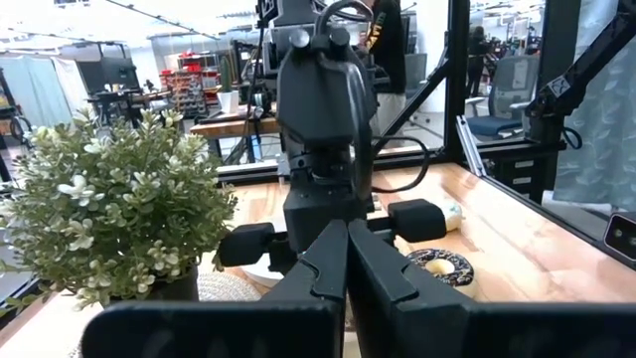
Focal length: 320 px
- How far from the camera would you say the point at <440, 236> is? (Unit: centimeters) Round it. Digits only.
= 26
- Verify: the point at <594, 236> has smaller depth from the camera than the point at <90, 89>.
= yes
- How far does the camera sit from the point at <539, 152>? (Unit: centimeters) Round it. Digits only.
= 81
